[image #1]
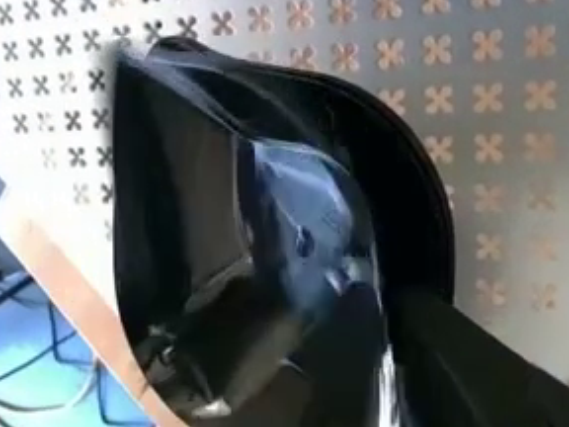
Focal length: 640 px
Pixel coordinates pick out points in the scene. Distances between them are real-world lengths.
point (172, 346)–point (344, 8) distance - 3.5 inches
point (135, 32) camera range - 7.2 inches
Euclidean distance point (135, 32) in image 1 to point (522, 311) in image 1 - 5.0 inches
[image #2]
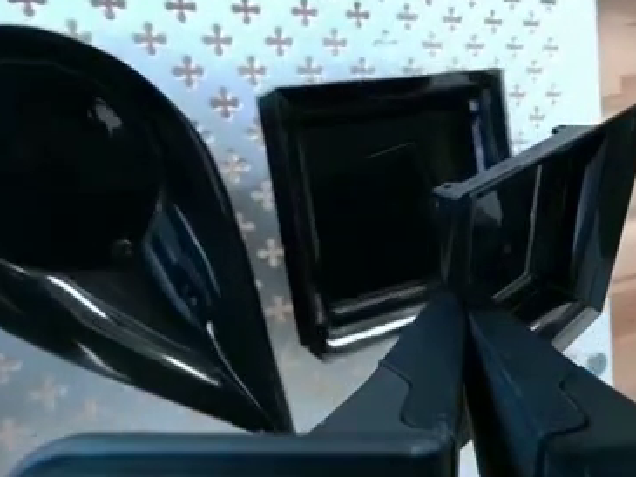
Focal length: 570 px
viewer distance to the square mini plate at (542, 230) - 5.0 inches
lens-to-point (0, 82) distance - 4.6 inches
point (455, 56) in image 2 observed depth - 6.7 inches
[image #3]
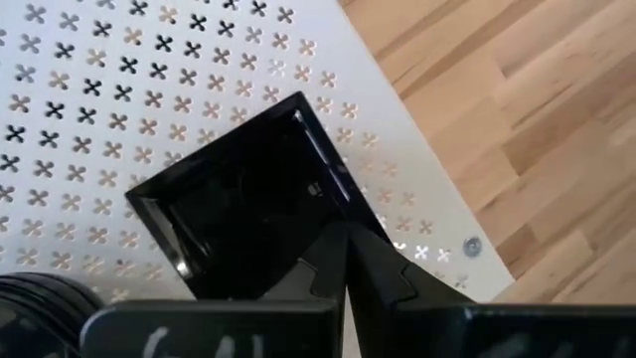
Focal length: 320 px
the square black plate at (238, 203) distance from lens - 5.2 inches
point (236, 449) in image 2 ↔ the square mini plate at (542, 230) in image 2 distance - 4.3 inches
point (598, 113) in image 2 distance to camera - 7.5 inches
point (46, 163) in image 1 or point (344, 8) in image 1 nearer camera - point (344, 8) in image 1
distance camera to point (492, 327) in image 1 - 5.8 inches
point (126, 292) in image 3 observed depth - 5.0 inches
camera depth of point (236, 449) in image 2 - 1.4 inches
